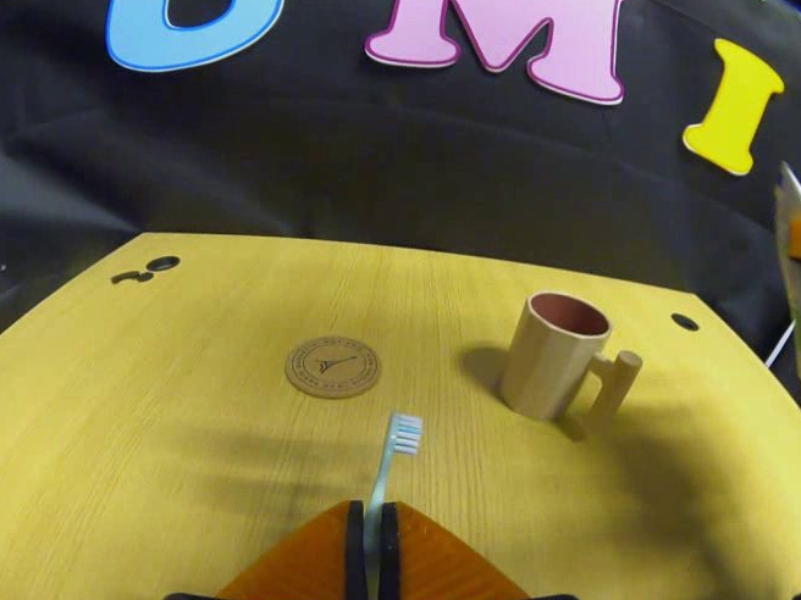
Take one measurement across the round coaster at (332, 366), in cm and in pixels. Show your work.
Real span ≈ 9.4 cm
Edges: (286, 362), (380, 373)
Span in pixels = √((380 − 286)² + (373 − 362)²) = 95 px
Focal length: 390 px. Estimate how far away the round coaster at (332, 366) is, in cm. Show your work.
Distance from the camera = focal length × real span ÷ span in pixels = 390 × 9.4 ÷ 95 = 38.6 cm
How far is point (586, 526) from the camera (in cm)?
23.8
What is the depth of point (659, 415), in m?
0.342
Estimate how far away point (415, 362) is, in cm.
39.6
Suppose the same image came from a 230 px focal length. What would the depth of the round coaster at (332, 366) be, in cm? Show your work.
Distance from the camera = focal length × real span ÷ span in pixels = 230 × 9.4 ÷ 95 = 22.8 cm
